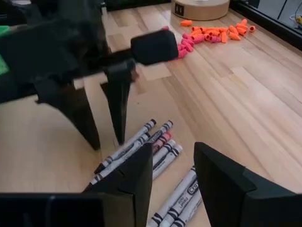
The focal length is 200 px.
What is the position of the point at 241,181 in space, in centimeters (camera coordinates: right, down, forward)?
(2.9, 2.2, 6.4)

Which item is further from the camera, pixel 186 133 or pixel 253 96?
pixel 253 96

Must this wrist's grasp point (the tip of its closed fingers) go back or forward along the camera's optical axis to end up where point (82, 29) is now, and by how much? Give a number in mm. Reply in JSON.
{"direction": "forward", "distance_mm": 42}

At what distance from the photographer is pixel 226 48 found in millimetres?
377

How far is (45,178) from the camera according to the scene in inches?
8.27

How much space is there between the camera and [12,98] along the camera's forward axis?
0.644ft

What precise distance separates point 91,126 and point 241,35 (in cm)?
35.6

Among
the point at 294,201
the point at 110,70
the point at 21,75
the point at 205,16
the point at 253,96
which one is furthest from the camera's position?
the point at 205,16

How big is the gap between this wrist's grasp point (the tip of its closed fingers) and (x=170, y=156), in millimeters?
113

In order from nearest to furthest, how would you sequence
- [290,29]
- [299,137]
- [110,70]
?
1. [110,70]
2. [299,137]
3. [290,29]

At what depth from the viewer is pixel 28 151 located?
23.4cm

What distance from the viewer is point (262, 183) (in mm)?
62

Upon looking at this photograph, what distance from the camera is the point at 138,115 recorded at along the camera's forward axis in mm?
267

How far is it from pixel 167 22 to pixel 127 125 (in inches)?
12.20

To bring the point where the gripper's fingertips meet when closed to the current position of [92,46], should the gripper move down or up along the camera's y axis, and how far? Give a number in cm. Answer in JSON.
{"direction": "up", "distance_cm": 7.6}

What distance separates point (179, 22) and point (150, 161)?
438 millimetres

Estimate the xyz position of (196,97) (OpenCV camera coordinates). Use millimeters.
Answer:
(65, -23, 288)

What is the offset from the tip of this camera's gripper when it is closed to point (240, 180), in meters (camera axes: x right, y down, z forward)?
(0.015, 0.002, -0.044)

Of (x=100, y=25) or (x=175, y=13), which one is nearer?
(x=100, y=25)

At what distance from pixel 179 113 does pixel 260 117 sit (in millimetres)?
103

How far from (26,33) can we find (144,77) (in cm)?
20.5

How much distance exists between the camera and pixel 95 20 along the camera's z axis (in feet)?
0.613

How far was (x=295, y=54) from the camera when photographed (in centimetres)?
36.1

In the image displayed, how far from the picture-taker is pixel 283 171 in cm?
20.5

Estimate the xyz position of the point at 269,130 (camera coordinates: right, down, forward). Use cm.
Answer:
(14.3, 2.1, 24.2)

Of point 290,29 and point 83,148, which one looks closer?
point 83,148

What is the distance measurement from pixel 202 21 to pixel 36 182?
442 mm
